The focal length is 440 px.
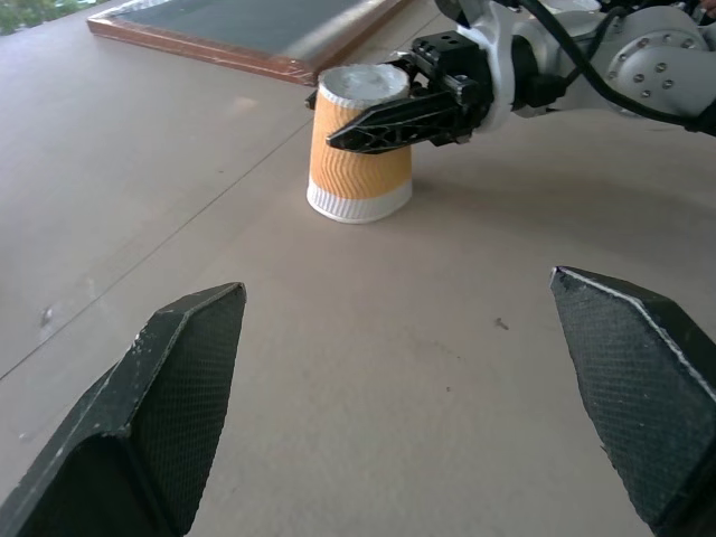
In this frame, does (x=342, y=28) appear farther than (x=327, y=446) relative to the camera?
Yes

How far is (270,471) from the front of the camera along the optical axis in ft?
0.617

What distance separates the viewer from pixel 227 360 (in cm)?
8.9

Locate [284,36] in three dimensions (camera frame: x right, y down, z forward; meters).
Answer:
(-0.080, -0.255, 0.477)

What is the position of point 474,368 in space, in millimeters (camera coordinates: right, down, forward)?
(59, 50, 225)

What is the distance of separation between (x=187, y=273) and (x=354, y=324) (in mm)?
107

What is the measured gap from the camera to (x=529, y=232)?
0.294 metres

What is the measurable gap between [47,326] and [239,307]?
0.649ft

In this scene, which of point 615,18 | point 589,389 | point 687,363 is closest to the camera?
point 687,363

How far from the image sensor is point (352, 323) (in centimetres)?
24.2

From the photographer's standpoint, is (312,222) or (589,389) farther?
(312,222)

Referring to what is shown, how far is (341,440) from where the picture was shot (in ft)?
0.651

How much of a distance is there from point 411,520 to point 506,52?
0.805 ft

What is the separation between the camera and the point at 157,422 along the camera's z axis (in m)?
0.063

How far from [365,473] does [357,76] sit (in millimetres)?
223

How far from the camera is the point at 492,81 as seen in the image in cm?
25.6

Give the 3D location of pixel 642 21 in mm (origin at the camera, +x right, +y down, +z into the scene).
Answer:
(168, -147, 258)

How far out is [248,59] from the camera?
45.0 centimetres

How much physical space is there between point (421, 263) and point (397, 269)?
0.015 metres

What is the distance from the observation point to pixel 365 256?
276 millimetres

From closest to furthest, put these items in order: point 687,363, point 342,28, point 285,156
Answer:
point 687,363 < point 285,156 < point 342,28

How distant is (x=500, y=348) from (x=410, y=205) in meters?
0.123
